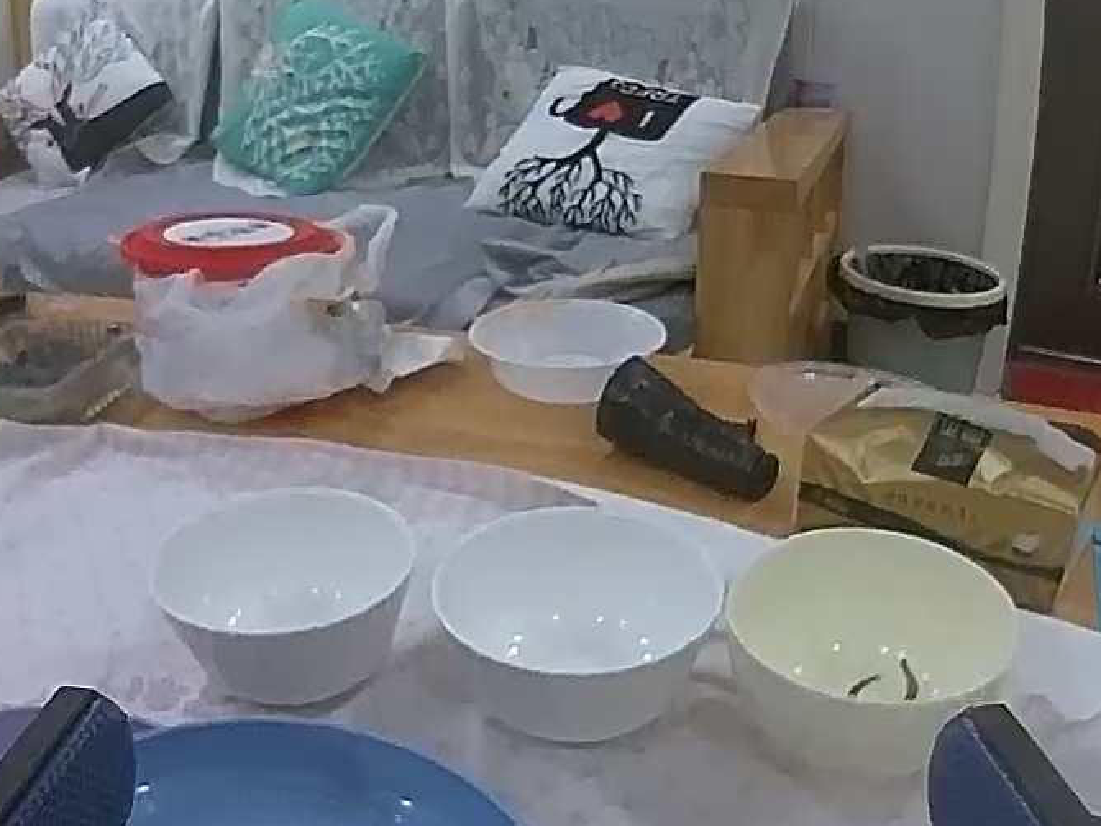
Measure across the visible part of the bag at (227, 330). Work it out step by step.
Actual size ≈ 18.3 cm
Opposite edges: (139, 351), (378, 296)
Apparent size = √((378 - 139)² + (351 - 296)²) = 245 px
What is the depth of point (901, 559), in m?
0.420
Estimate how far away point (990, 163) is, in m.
1.689
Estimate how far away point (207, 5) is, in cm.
200.3
